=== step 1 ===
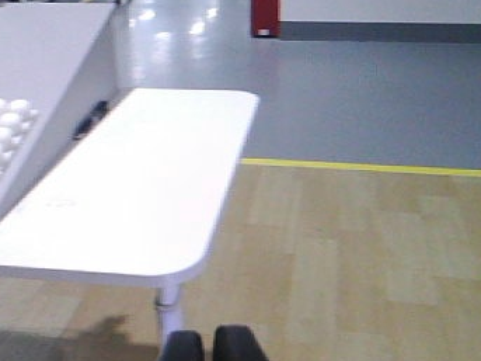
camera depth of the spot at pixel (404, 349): 157 centimetres
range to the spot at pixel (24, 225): 76 centimetres
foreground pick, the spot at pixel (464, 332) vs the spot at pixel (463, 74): the spot at pixel (464, 332)
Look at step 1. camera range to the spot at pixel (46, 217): 78 centimetres
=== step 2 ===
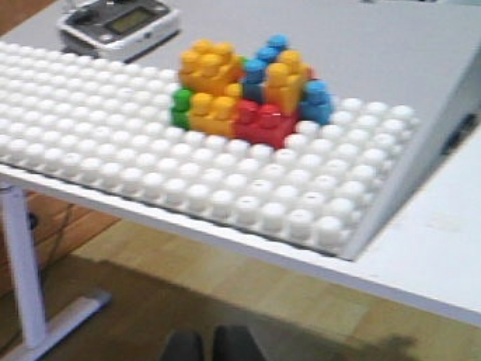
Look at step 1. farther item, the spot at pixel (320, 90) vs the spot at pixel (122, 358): the spot at pixel (320, 90)
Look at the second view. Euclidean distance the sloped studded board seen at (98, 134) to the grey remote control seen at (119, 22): 29 centimetres
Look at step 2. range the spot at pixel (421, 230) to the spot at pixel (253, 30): 48 centimetres
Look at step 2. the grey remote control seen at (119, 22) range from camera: 109 centimetres
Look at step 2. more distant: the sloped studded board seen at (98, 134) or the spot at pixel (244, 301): the spot at pixel (244, 301)
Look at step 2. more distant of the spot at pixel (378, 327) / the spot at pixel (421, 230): the spot at pixel (378, 327)
